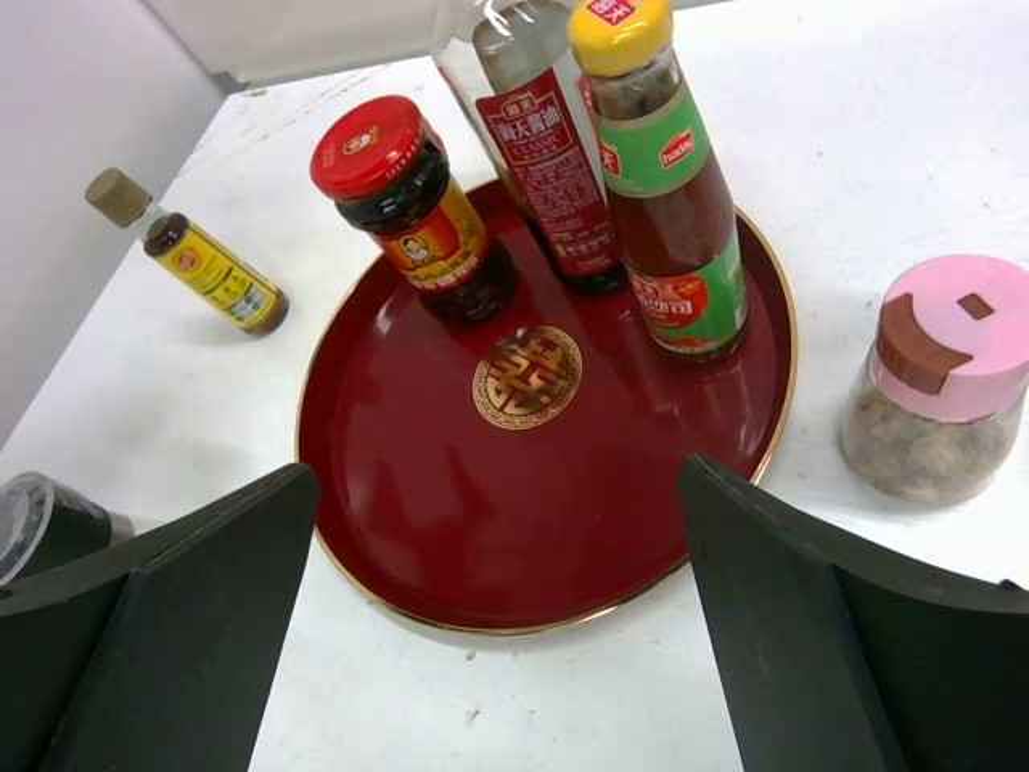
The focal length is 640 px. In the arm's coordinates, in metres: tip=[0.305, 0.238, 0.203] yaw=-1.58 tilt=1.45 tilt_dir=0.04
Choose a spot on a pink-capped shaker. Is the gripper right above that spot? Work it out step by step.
Pink-capped shaker: pixel (941, 378)
Going straight down, the gripper lands at: (662, 626)
Gap right in the picture ≈ 0.117 m
Gap up in the picture ≈ 0.044 m
Picture right, in the arm's axes = (cos(yaw), sin(yaw)) = (cos(-1.58), sin(-1.58)) = (-0.009, -1.000)
Picture up, in the arm's axes = (-sin(yaw), cos(yaw)) = (1.000, -0.009)
Move = gap right × picture right + gap up × picture up = 0.117 × (-0.009, -1.000) + 0.044 × (1.000, -0.009) = (0.043, -0.117) m
Target = tip + move = (0.305, 0.238) + (0.043, -0.117) = (0.348, 0.121) m
Length of the move = √(0.043² + (-0.117)²) = 0.125 m
Lined up (within 0.02 m)? 0.125 ≥ 0.02, so no
